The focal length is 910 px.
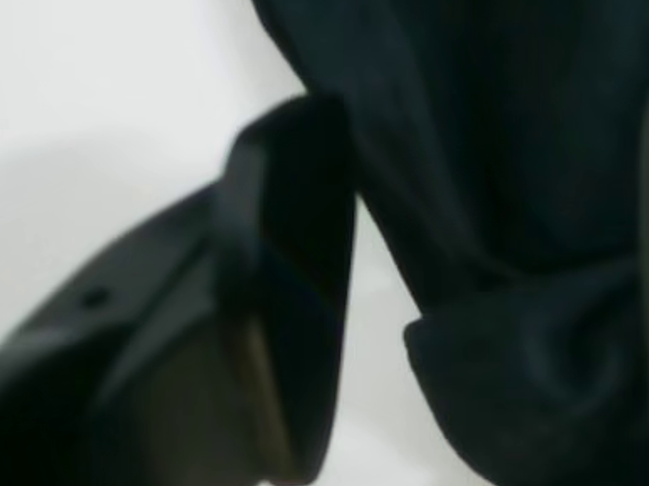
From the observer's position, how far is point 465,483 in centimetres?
20.2

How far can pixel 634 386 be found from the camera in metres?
0.16

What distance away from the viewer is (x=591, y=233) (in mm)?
167

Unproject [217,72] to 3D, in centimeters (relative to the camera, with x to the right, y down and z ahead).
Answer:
(-2.0, -3.5, 19.3)

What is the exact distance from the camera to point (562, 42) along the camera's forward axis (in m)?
0.16

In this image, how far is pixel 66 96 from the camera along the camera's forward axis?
0.21 m

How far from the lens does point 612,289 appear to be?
0.539 feet

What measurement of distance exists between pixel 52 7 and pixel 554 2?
0.11m

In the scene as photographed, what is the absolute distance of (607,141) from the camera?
160 mm

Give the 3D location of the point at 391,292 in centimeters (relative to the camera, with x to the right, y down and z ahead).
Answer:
(1.5, 1.0, 19.2)

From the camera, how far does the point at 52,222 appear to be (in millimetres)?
228

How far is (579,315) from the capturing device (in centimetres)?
16.7

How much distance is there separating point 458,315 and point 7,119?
0.11 meters

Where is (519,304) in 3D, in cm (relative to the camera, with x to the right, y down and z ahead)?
(3.8, 1.2, 17.2)
